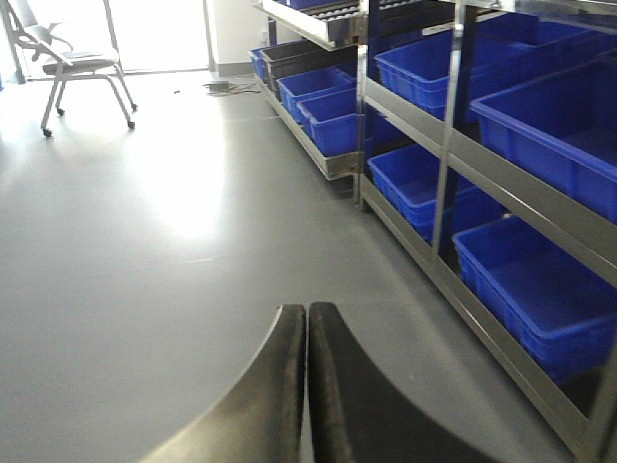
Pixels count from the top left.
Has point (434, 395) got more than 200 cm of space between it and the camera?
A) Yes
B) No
B)
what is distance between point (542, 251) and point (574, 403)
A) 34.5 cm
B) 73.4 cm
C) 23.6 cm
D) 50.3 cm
D)
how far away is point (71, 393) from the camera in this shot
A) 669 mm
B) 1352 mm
B)
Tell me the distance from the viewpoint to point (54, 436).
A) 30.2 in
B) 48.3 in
B)
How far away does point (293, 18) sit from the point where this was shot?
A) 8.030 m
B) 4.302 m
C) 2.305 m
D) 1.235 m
C)
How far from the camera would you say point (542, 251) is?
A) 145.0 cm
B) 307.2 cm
A)
